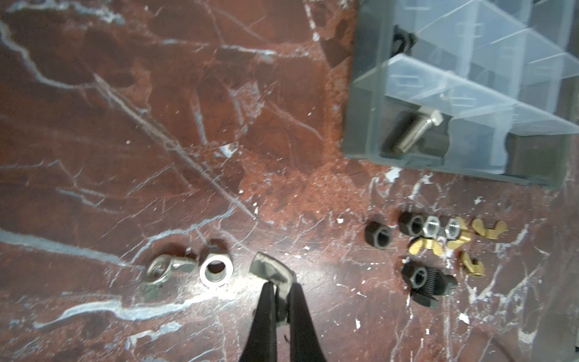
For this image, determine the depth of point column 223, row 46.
154 mm.

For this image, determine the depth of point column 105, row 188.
138 mm.

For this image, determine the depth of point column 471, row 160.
214 mm.

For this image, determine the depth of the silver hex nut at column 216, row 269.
166 mm.

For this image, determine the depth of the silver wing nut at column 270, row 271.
91 mm.

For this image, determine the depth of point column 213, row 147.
158 mm.

